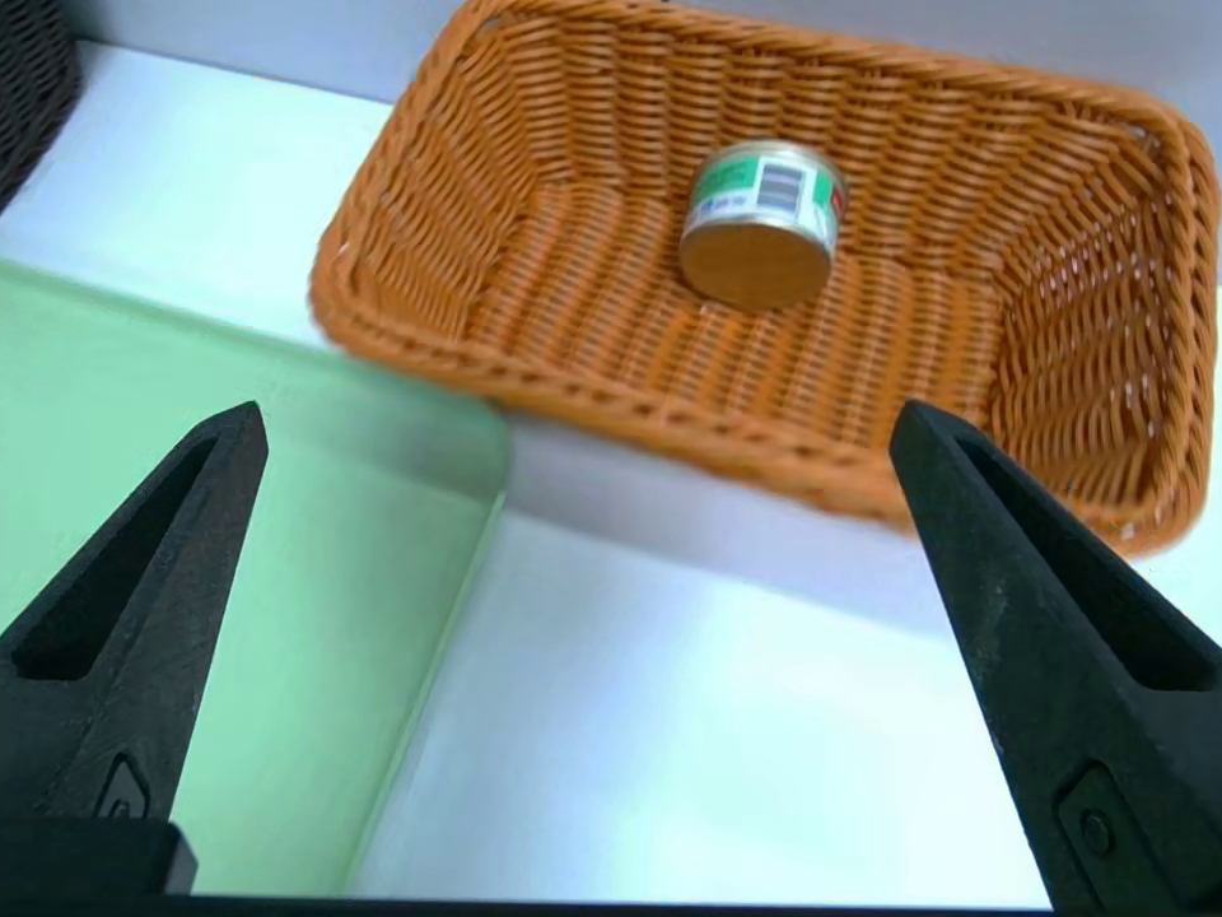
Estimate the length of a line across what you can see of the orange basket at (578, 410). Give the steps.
True span ≈ 29.4 cm
Opposite edges: (351, 185), (1216, 347)
Apparent span = sqrt((1216 - 351)^2 + (347 - 185)^2) = 880 px
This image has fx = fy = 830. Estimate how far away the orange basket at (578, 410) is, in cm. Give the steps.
Depth = focal length * true span / apparent span = 830 * 29.4 / 880 = 27.7 cm
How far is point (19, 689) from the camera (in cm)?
7.1
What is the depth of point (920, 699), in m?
0.308
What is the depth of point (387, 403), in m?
0.375
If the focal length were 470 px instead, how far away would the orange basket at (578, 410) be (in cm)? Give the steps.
Depth = focal length * true span / apparent span = 470 * 29.4 / 880 = 15.7 cm
